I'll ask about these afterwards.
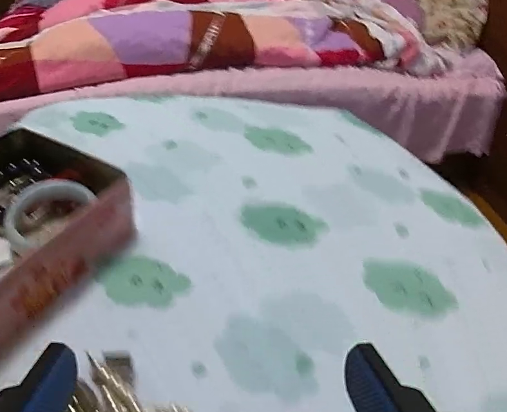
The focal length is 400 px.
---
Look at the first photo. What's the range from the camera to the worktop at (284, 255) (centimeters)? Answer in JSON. {"result_cm": 27.5}
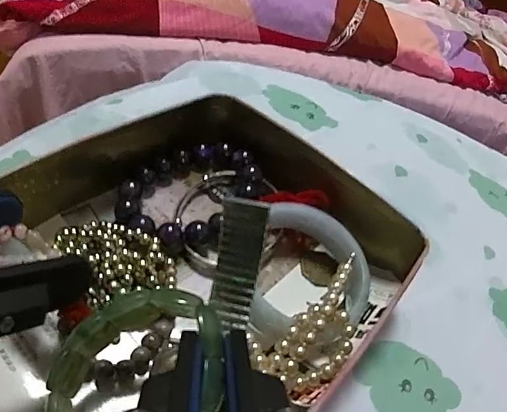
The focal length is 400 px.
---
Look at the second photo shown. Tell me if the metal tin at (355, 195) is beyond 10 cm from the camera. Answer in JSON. {"result": true}
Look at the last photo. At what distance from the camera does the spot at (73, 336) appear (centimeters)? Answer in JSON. {"result_cm": 11.4}
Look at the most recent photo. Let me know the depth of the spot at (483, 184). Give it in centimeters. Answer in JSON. {"result_cm": 30.3}
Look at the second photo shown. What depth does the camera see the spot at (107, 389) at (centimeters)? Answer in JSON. {"result_cm": 13.4}
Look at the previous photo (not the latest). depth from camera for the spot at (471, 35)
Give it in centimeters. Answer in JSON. {"result_cm": 136.0}
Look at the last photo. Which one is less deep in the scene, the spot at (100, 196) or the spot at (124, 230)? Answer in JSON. {"result": "spot at (124, 230)"}
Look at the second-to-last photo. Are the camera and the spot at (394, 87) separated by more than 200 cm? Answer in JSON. {"result": false}
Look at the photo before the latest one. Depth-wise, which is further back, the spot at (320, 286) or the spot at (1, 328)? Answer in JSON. {"result": "spot at (320, 286)"}
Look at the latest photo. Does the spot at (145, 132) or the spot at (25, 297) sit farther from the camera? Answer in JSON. {"result": "spot at (145, 132)"}
